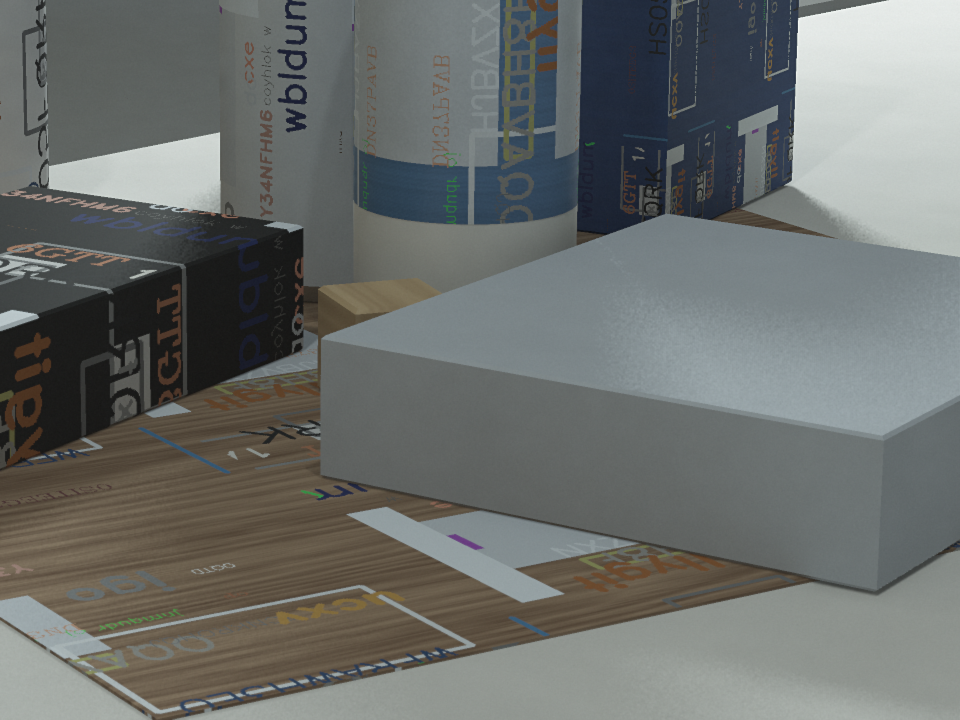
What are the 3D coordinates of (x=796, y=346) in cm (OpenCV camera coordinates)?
(7.3, -0.3, 77.3)

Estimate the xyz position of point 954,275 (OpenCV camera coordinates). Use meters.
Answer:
(0.120, -0.021, 0.843)

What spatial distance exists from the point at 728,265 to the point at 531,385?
119mm

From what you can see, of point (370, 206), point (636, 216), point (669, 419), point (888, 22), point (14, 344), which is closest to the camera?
point (669, 419)

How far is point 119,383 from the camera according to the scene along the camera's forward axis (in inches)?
32.45

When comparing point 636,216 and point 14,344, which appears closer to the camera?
point 14,344

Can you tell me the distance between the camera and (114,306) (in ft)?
2.683

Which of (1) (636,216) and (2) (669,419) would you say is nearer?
(2) (669,419)

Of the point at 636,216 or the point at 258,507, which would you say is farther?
the point at 636,216

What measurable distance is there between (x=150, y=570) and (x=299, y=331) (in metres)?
0.184

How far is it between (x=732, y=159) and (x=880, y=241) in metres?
0.060

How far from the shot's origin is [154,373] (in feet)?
2.746

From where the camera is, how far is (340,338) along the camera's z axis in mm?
775

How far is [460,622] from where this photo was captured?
689mm

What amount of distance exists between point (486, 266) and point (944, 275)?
11.9 cm

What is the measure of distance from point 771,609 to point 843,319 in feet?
0.384

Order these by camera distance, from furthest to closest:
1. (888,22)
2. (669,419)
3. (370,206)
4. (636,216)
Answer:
1. (888,22)
2. (636,216)
3. (370,206)
4. (669,419)

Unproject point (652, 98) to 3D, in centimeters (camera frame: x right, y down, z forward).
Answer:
(5.3, -8.0, 101.8)

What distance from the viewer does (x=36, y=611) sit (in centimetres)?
69.2

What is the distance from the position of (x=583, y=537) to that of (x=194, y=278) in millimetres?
152

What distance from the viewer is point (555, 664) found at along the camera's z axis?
66.8cm

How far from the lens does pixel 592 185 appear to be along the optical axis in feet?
3.394

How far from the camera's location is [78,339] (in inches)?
31.75
